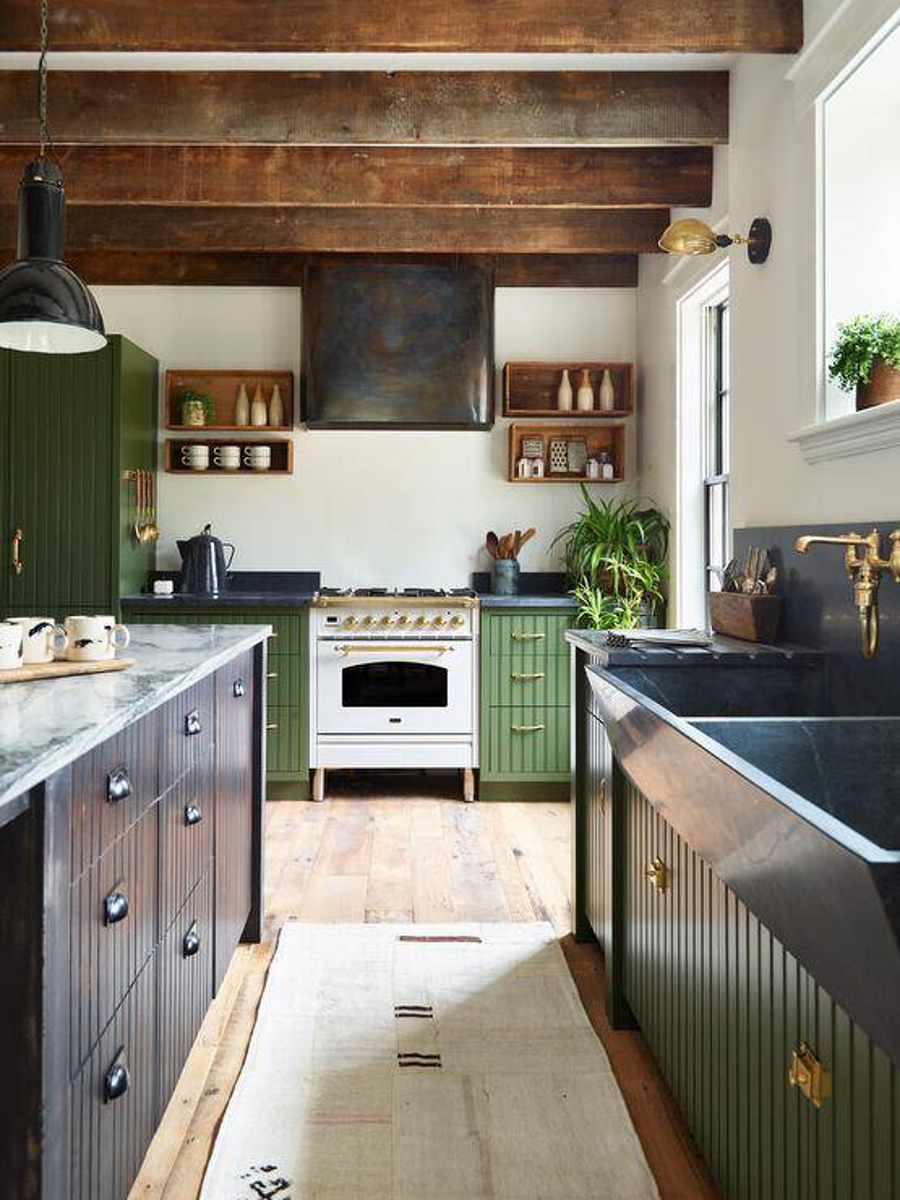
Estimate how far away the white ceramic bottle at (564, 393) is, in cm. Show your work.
Endpoints: (565, 368), (564, 412)
Actual span: about 23.3 cm
Span in pixels = sqrt((565 - 564)^2 + (412 - 368)^2) = 44 px
Focal length: about 930 px
Distance from the camera = focal length * actual span / span in pixels = 930 * 23.3 / 44 = 492.5 cm
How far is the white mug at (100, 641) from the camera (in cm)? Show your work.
Endpoints: (63, 637), (130, 637)
Actual span: about 13.4 cm
Span in pixels = 130 - 63 = 67 px
Distance from the camera = focal length * actual span / span in pixels = 930 * 13.4 / 67 = 186.0 cm
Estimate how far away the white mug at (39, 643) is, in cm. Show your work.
Endpoints: (5, 621), (61, 657)
Actual span: about 13.2 cm
Span in pixels = sqrt((61 - 5)^2 + (657 - 621)^2) = 67 px
Distance from the camera = focal length * actual span / span in pixels = 930 * 13.2 / 67 = 183.2 cm
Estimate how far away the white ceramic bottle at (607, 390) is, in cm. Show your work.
Endpoints: (607, 368), (606, 412)
Actual span: about 23.2 cm
Span in pixels = sqrt((607 - 606)^2 + (412 - 368)^2) = 44 px
Distance from the camera = focal length * actual span / span in pixels = 930 * 23.2 / 44 = 490.4 cm
